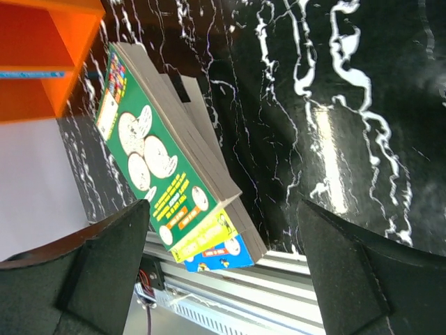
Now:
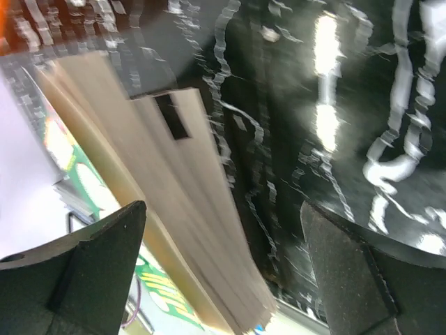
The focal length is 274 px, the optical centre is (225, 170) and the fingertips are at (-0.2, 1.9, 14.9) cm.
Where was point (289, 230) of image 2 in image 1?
[263, 164]
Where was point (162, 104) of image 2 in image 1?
[175, 81]
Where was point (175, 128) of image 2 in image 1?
[183, 97]
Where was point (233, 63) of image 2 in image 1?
[214, 53]
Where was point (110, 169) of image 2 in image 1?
[148, 100]
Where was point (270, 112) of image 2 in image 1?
[237, 74]
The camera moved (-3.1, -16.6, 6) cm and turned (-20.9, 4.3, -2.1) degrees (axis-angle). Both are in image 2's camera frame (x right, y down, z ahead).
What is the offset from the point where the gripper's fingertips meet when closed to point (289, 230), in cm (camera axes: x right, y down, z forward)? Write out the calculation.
Same point in image 1: (263, 164)
Lens distortion: small
With the camera's turn undone = (263, 164) rotated by (20.9, -4.3, 2.1) degrees = (246, 60)
Parallax in y = 60 - 230 = -170 px
Pixels from centre = 60 - 170 = -110 px
Depth = (focal length * move down - pixels from centre * move ahead) / parallax = (274 * (-16.6) - (-110) * 6) / (-170) = (-4548.4 - (-660)) / (-170) = -3888.4 / (-170) = 22.9 cm
Right of the camera = (x - centre x) * depth / focal length = (289 - 225) * 22.9 / 274 = 5.3 cm
Down from the camera = (y - centre y) * depth / focal length = (230 - 170) * 22.9 / 274 = 5.0 cm
Offset = (right, down, depth) - fingertips = (5.3, 5.0, 22.9) - (-0.2, 1.9, 14.9) = (5.5, 3.1, 8.0) cm
Between the fingers? no
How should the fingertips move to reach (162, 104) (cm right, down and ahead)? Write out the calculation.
Same point in image 1: (175, 81)
Lens distortion: small
With the camera's turn undone = (175, 81) rotated by (20.9, -4.3, 2.1) degrees = (146, -57)
Parallax in y = -57 - 104 = -161 px
Pixels from centre = -57 - 170 = -227 px
Depth = (focal length * move down - pixels from centre * move ahead) / parallax = (274 * (-16.6) - (-227) * 6) / (-161) = (-4548.4 - (-1362)) / (-161) = -3186.4 / (-161) = 19.8 cm
Right of the camera = (x - centre x) * depth / focal length = (162 - 225) * 19.8 / 274 = -4.6 cm
Down from the camera = (y - centre y) * depth / focal length = (104 - 170) * 19.8 / 274 = -4.8 cm
Offset = (right, down, depth) - fingertips = (-4.6, -4.8, 19.8) - (-0.2, 1.9, 14.9) = (-4.4, -6.7, 4.9) cm
Between the fingers? no
